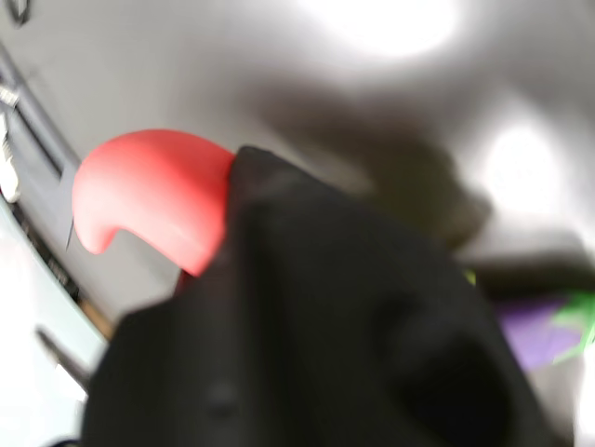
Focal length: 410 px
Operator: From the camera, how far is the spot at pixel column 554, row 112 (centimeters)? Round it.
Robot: Approximately 10 centimeters.
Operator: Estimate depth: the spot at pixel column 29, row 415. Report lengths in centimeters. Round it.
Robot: Approximately 36 centimeters.
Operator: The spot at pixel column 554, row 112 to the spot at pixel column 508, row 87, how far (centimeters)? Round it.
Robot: Approximately 2 centimeters.
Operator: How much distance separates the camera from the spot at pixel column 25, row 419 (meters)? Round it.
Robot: Approximately 0.36 meters.
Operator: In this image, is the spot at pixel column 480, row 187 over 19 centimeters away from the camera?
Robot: No.
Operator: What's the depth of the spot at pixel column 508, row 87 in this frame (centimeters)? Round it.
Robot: Approximately 11 centimeters.
